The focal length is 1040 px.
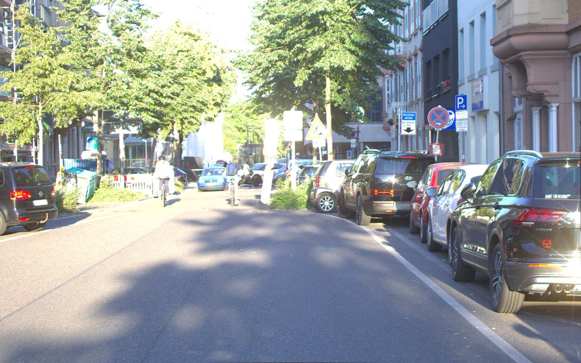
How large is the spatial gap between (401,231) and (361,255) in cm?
573

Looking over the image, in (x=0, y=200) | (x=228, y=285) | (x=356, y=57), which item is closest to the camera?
(x=228, y=285)

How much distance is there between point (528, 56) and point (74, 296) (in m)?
15.8

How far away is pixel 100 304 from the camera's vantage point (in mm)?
11356

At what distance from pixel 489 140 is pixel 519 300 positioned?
26000mm

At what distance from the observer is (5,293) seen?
12.6m

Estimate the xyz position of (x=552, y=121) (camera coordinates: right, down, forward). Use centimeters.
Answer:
(671, -143, 2636)

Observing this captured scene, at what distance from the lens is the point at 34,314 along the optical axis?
1068 cm

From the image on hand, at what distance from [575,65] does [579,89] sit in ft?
1.89

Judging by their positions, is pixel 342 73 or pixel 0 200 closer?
pixel 0 200

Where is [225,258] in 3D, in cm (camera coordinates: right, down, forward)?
(-102, 129, 1678)

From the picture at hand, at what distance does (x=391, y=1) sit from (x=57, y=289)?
77.6ft

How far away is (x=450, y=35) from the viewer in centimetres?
4269

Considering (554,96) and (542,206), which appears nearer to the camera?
(542,206)

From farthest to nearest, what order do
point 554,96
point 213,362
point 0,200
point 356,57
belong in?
point 356,57 > point 554,96 > point 0,200 > point 213,362

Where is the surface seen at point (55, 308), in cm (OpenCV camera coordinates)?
(-249, 138, 1108)

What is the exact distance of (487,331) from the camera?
976 cm

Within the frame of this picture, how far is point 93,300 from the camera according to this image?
11634 mm

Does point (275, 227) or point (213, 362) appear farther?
point (275, 227)

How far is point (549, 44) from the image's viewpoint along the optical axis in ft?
79.4

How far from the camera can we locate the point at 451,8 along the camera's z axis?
42.2 m

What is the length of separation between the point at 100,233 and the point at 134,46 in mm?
20527

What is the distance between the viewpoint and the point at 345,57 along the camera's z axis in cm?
3377
